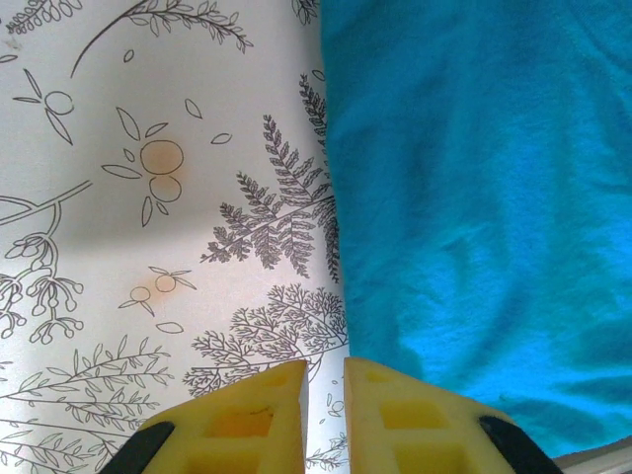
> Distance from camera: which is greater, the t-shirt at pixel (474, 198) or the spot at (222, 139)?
the t-shirt at pixel (474, 198)
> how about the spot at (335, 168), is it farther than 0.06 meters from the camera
yes
